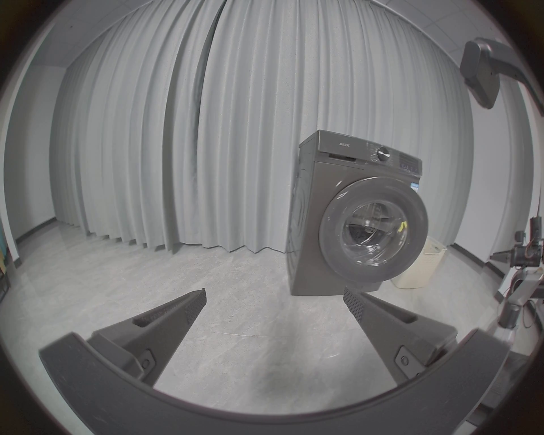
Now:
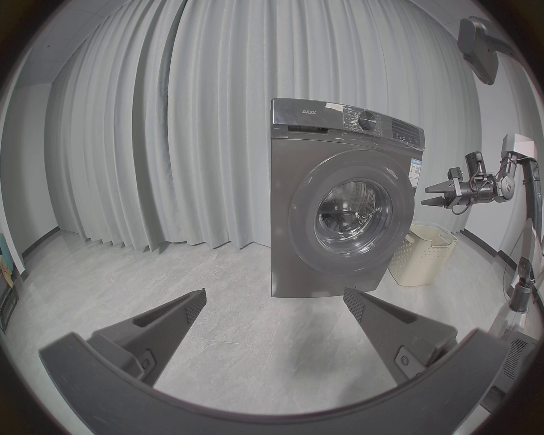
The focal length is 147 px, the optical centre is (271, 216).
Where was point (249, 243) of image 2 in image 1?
[263, 248]
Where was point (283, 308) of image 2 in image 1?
[302, 305]
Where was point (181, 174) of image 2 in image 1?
[206, 178]
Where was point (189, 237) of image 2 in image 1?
[205, 240]
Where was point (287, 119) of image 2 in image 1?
[328, 149]
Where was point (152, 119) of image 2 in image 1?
[183, 122]
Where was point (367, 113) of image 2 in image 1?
[383, 148]
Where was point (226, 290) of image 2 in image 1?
[248, 290]
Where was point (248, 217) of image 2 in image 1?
[266, 224]
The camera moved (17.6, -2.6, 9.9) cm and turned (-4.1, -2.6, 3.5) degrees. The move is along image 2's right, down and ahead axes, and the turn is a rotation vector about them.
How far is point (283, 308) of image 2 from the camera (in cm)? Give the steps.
Same point in image 1: (302, 305)
Lens distortion: too large to triangulate
Estimated depth ≈ 64.5 cm
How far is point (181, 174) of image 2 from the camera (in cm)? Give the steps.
Same point in image 1: (206, 178)
Lens distortion: too large to triangulate
Estimated depth ≈ 88.5 cm
